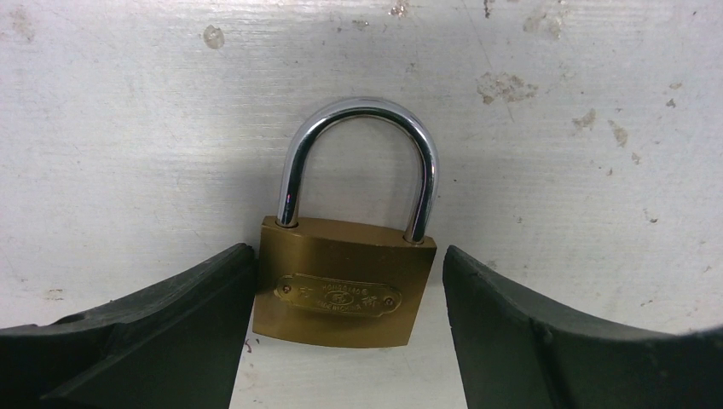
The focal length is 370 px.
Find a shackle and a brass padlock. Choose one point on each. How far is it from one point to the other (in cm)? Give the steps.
Shackle: pixel (357, 106), depth: about 12.9 cm
Brass padlock: pixel (342, 268), depth: about 13.7 cm
Difference across the image: about 5.8 cm
Depth difference = 13.7 - 12.9 = 0.8 cm
Total distance = sqrt(difference across the image^2 + depth difference^2) = sqrt(5.8^2 + 0.8^2) = 5.9 cm
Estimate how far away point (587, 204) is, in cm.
15.3
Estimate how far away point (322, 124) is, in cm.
13.1
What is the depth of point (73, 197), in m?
0.137
